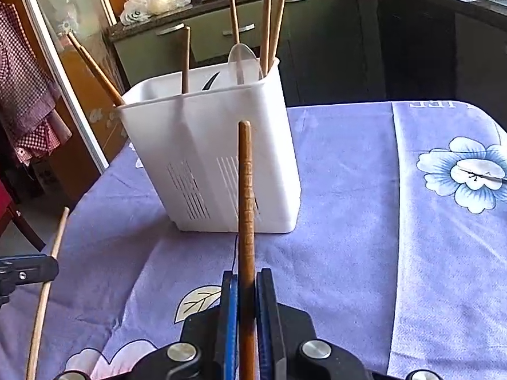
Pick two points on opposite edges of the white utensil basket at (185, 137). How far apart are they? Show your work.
Physical size ≈ 16.2 cm
Edge pixels: (195, 69), (225, 231)
Apparent size = √((225 − 195)² + (231 − 69)²) = 165 px
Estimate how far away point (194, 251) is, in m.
0.351
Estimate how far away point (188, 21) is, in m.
1.488
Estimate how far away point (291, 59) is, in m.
1.697
